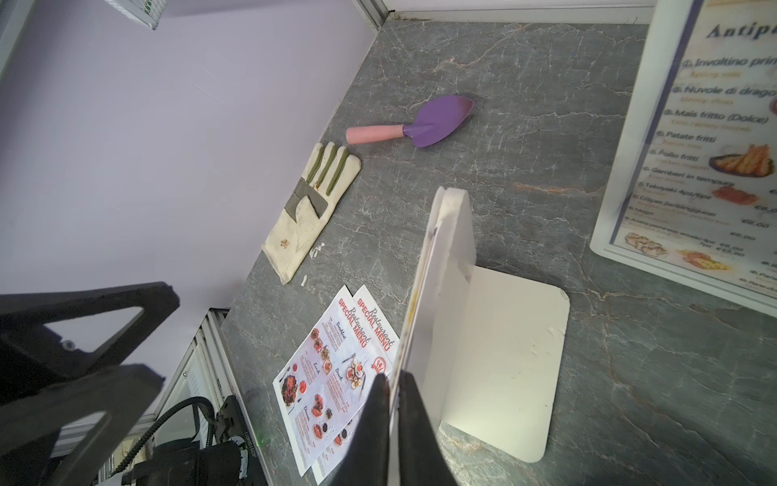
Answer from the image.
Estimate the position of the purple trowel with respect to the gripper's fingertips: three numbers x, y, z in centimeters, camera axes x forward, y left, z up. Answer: (29.2, -7.2, 21.0)
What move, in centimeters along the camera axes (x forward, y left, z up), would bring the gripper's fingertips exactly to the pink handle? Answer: (33.7, 1.4, 20.4)
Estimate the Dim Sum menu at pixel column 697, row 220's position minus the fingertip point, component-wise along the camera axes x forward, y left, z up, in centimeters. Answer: (7.4, -19.1, 6.0)
